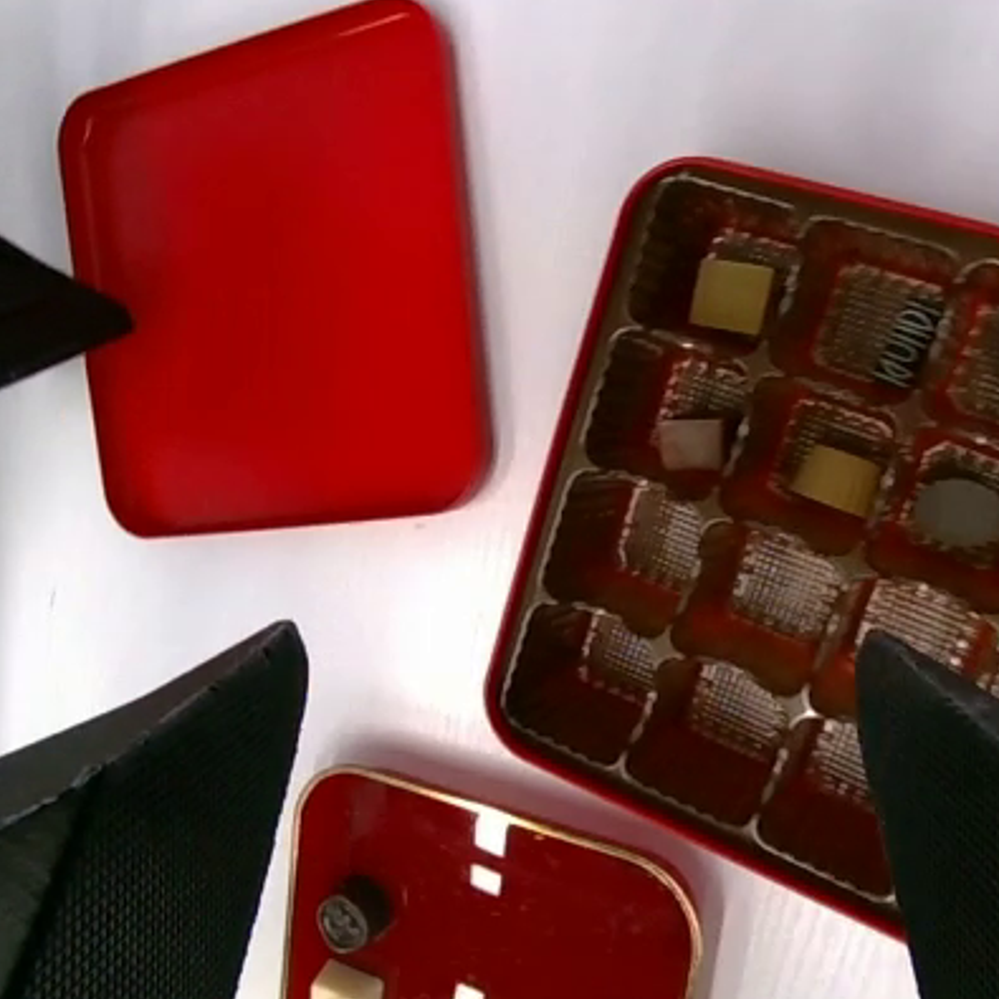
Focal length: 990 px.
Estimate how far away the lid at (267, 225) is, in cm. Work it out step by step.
Actual size ≈ 18.6 cm
Endpoints: (247, 42), (301, 522)
Apparent size = √((301 − 247)² + (522 − 42)²) = 483 px
Distance = focal length × actual size / apparent size = 990 × 18.6 / 483 = 38.1 cm
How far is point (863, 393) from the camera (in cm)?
30.0
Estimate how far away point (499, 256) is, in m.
0.35
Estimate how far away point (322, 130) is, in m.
0.37
